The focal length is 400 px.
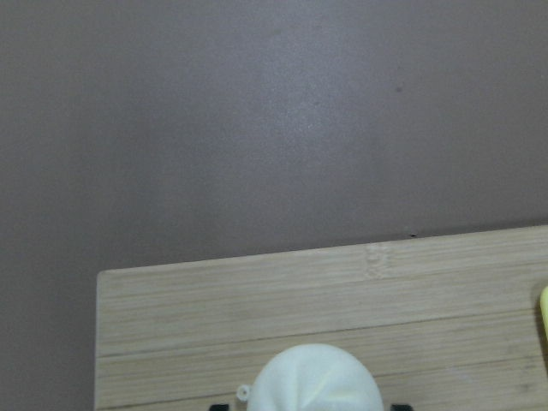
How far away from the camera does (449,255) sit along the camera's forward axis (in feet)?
0.688

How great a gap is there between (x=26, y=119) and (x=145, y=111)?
0.234 feet

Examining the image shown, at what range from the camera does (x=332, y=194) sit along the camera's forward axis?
0.773ft

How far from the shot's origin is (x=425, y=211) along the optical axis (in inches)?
9.25

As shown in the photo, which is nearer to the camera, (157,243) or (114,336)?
(114,336)

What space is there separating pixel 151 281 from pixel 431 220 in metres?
0.161

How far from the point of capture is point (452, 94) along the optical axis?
0.848 feet

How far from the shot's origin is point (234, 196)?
0.233 meters

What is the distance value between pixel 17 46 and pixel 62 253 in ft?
0.468

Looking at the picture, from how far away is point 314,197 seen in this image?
235mm

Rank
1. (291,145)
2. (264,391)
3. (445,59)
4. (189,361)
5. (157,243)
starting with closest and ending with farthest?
(264,391), (189,361), (157,243), (291,145), (445,59)

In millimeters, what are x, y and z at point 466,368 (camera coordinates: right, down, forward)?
(94, 81, 194)

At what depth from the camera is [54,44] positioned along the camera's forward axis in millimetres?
257

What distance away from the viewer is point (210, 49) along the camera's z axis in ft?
0.854

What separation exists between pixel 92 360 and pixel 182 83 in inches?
6.65

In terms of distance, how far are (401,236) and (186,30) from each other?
192mm

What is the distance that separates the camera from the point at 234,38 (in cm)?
26.3

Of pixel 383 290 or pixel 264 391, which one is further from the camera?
pixel 383 290

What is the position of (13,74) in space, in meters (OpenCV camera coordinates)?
(-0.166, -0.082, 0.249)

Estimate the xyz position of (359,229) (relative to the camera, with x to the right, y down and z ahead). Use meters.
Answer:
(0.049, 0.014, 0.230)

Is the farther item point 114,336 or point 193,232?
point 193,232

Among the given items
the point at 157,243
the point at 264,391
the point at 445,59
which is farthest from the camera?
the point at 445,59

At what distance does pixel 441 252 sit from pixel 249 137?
128 mm
